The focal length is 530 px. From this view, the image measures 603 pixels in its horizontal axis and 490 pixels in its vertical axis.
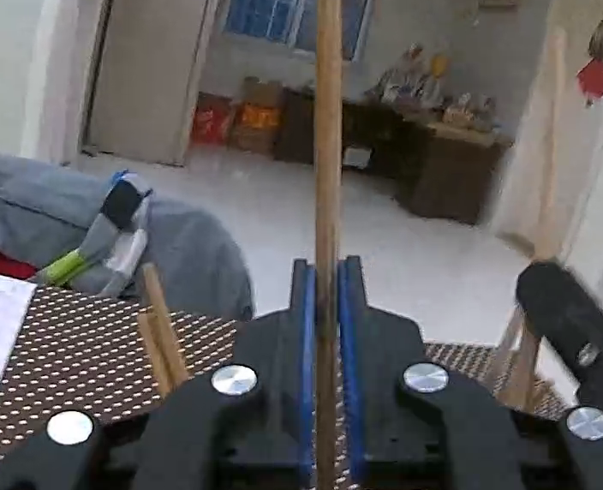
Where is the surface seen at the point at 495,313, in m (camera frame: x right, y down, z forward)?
(0.952, 0.369, 2.495)

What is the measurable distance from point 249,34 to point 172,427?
14.780 feet

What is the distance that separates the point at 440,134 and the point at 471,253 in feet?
2.934

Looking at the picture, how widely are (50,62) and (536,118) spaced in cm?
310.8

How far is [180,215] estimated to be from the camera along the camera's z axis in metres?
0.685

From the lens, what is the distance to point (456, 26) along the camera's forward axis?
14.514 feet

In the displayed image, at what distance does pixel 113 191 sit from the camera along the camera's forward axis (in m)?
0.644

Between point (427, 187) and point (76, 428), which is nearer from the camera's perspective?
point (76, 428)

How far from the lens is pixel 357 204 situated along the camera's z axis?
376.5cm

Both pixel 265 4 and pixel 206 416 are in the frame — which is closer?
pixel 206 416

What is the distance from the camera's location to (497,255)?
10.934ft

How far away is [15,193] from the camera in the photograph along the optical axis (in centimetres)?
62.0

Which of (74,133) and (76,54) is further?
(74,133)

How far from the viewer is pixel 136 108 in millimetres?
3441

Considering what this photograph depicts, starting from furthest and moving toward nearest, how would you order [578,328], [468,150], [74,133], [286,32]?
1. [286,32]
2. [468,150]
3. [74,133]
4. [578,328]

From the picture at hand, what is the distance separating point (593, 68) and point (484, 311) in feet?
5.773

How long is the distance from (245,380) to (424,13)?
15.988 feet

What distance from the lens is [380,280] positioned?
2610mm

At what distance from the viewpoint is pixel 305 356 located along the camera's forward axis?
0.096 metres

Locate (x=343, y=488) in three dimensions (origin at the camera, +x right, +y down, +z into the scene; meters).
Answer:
(0.030, 0.190, 0.377)

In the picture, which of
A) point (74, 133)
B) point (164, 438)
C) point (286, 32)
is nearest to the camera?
point (164, 438)

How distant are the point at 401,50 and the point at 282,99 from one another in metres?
1.194

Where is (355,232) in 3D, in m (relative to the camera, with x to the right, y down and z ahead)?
(0.329, -0.073, 3.196)
